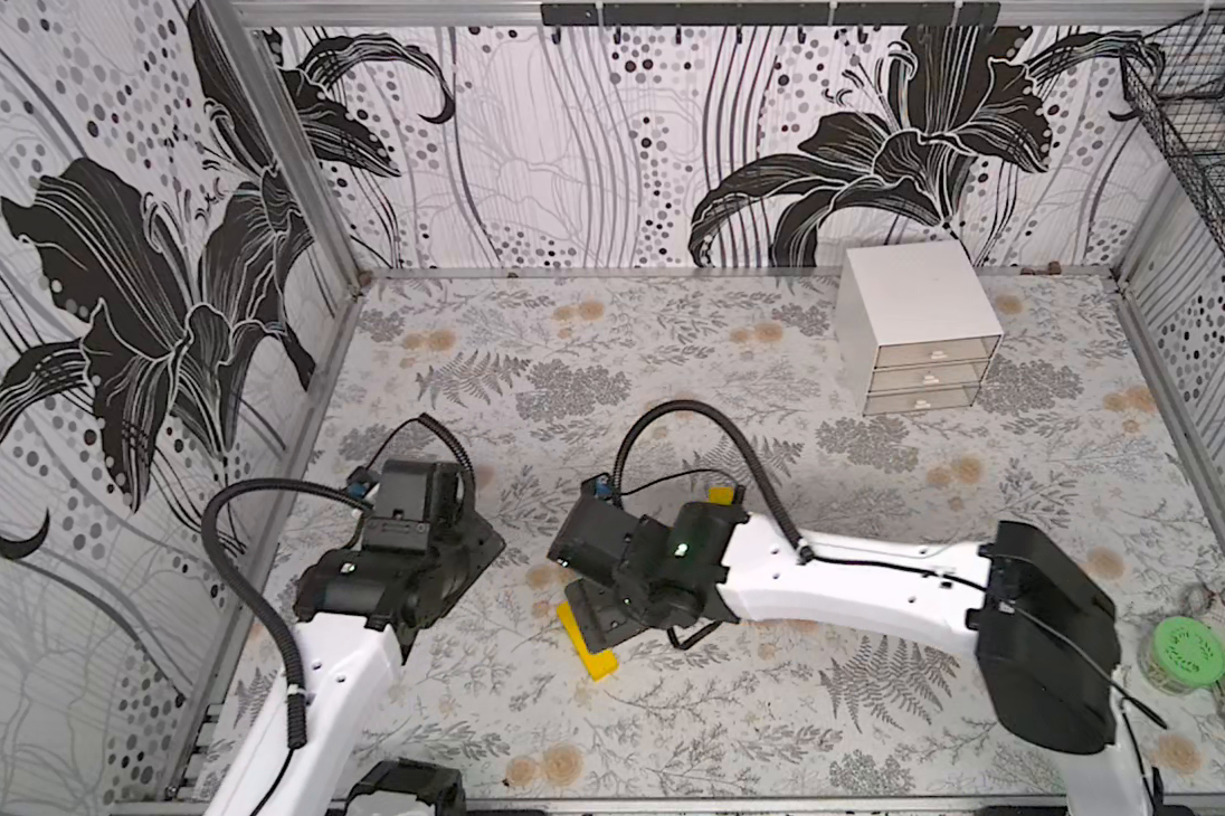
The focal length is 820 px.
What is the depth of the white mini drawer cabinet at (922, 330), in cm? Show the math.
Edge pixels: (918, 246), (925, 413)
True span ≈ 21.7 cm
Span in the image = sqrt((925 - 918)^2 + (413 - 246)^2) = 167 px
Depth = focal length * true span / span in the image = 820 * 21.7 / 167 = 106.6 cm
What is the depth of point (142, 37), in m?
0.812
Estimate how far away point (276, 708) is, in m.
0.480
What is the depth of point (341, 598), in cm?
54.5
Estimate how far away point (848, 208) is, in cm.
120.7
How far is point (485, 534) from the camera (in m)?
0.741
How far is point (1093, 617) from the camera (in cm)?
52.1
